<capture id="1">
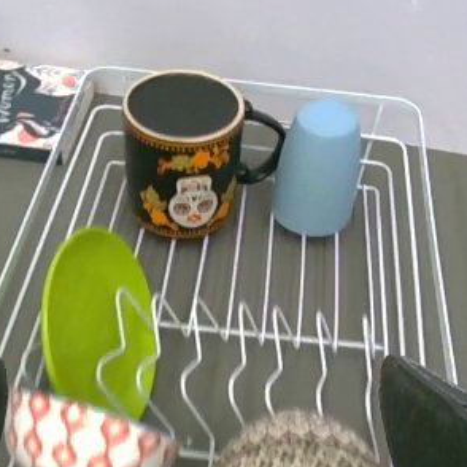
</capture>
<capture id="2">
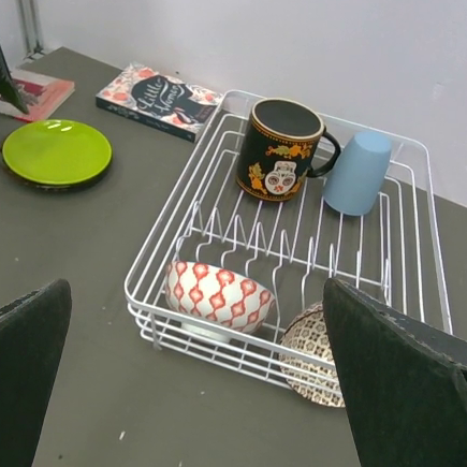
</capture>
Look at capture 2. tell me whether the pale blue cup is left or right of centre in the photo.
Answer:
right
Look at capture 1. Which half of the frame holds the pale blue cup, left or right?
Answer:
right
